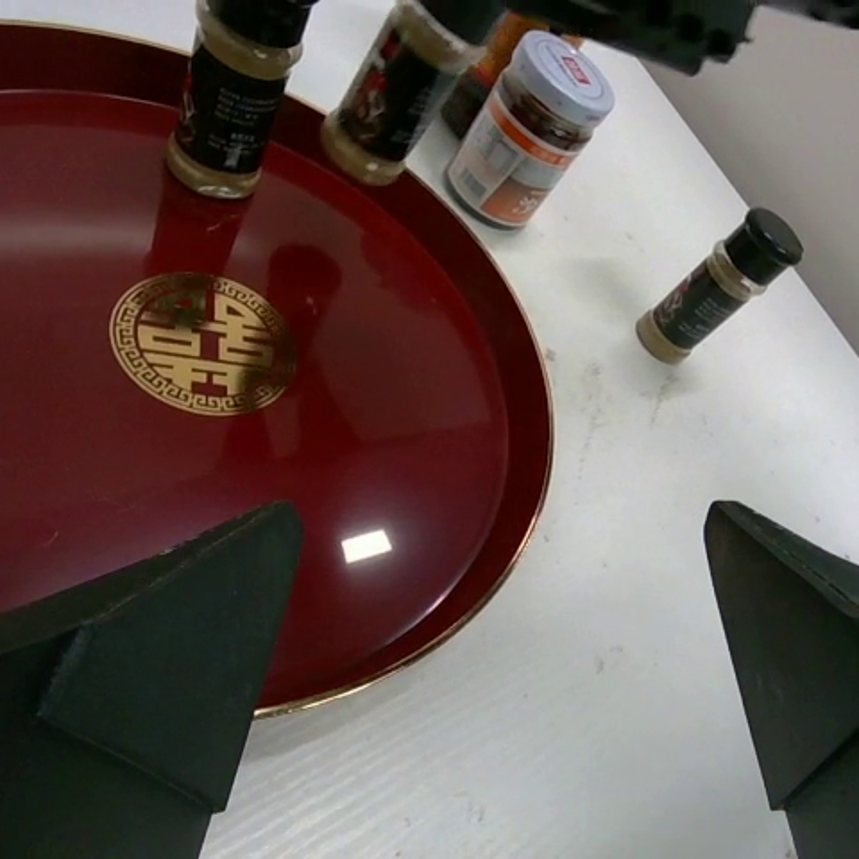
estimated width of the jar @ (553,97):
5.5 cm
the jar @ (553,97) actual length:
10.7 cm
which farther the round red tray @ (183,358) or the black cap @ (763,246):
the black cap
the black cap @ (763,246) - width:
4.0 cm
